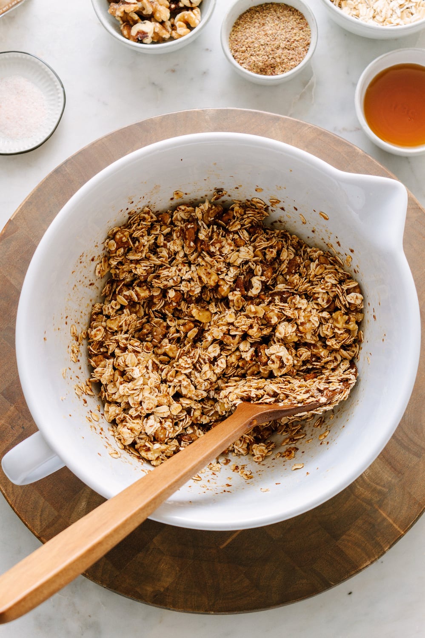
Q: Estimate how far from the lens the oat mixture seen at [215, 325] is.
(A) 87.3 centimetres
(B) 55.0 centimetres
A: (B) 55.0 centimetres
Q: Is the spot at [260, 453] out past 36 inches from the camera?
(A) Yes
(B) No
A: (B) No
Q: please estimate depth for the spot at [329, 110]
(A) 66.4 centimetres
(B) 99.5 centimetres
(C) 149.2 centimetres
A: (A) 66.4 centimetres
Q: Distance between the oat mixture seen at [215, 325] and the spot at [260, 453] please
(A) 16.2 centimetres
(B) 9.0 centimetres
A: (B) 9.0 centimetres
